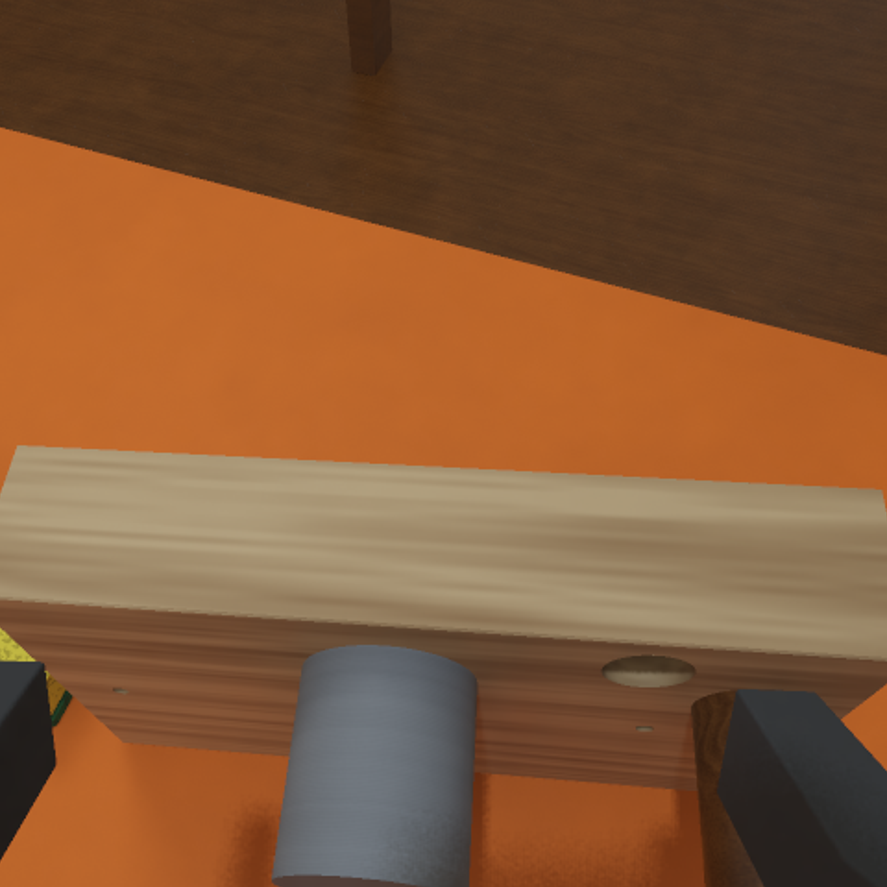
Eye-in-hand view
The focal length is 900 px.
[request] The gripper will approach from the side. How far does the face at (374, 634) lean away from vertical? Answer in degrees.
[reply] 1°.
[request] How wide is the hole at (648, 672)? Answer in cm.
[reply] 1.9 cm.
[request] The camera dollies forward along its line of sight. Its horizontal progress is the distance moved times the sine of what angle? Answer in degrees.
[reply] 34°.
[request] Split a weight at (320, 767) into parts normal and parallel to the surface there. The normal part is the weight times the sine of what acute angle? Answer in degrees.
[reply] 57°.
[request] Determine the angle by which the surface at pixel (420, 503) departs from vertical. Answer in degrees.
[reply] 90°.
